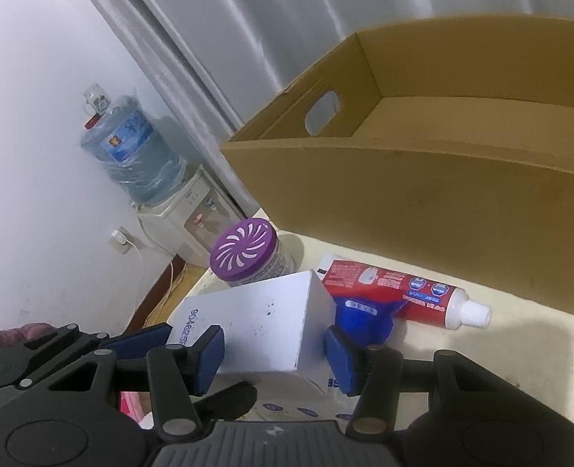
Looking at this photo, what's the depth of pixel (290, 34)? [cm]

61.6 cm

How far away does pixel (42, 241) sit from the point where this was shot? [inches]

40.0 in

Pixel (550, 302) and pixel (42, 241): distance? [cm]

141.5 cm

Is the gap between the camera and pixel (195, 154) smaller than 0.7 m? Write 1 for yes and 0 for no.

0

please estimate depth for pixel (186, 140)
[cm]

125.9 cm

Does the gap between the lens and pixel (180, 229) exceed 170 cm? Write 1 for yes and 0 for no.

0

